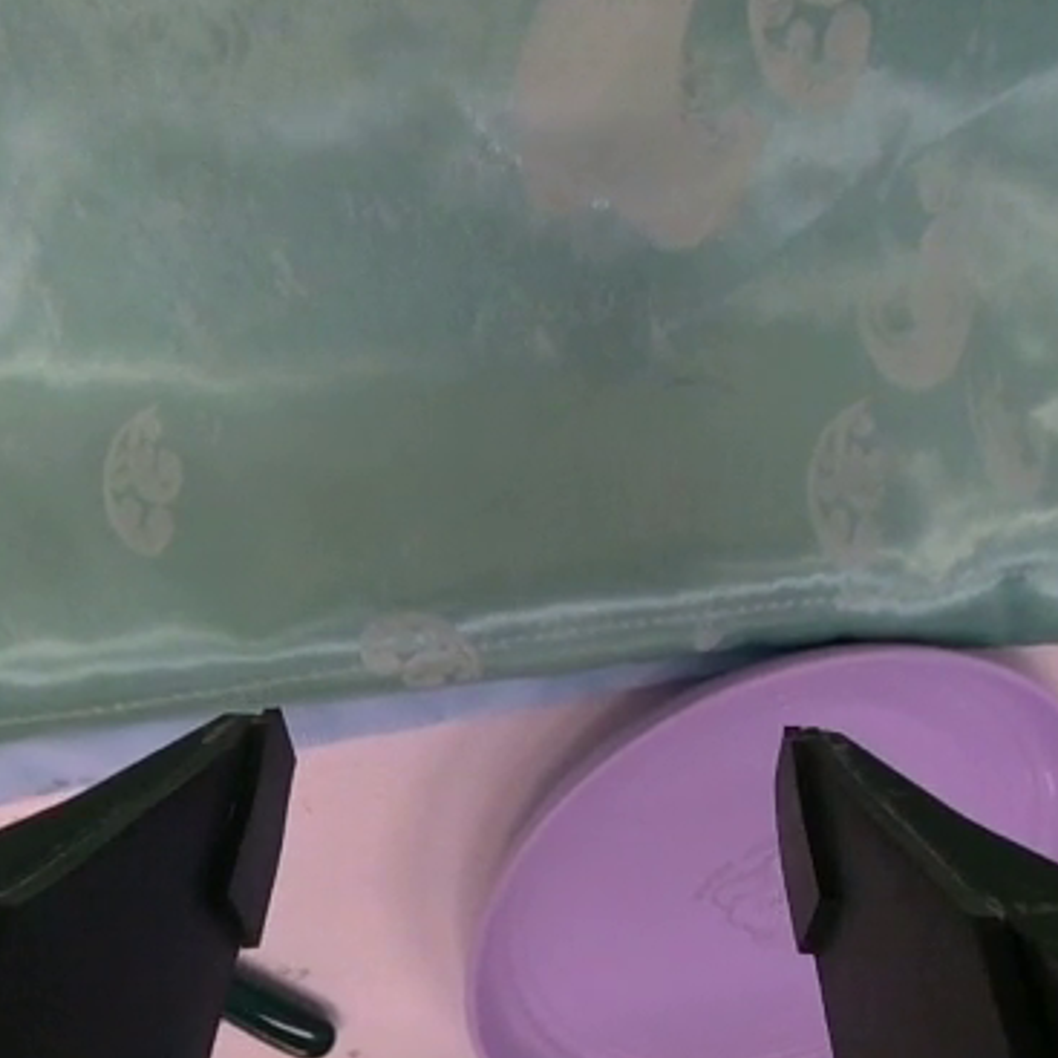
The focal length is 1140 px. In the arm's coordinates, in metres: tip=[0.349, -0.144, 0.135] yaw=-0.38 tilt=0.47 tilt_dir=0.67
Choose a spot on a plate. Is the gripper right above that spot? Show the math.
Plate: pixel (644, 998)
Spot straight below the gripper: (419, 465)
Offset right in the picture ≈ 0.062 m
Offset up in the picture ≈ -0.184 m
Picture right, in the arm's axes = (cos(yaw), sin(yaw)) = (cos(-0.38), sin(-0.38)) = (0.929, -0.371)
Picture up, in the arm's axes = (-sin(yaw), cos(yaw)) = (0.371, 0.929)
Move = offset right · picture right + offset up · picture up = 0.062 · (0.929, -0.371) + (-0.184) · (0.371, 0.929) = (-0.011, -0.194) m
New position = tip + move = (0.349, -0.144) + (-0.011, -0.194) = (0.338, -0.338) m
Distance to move = √((-0.011)² + (-0.194)²) = 0.194 m
Lined up (within 0.02 m)? 0.194 ≥ 0.02, so no
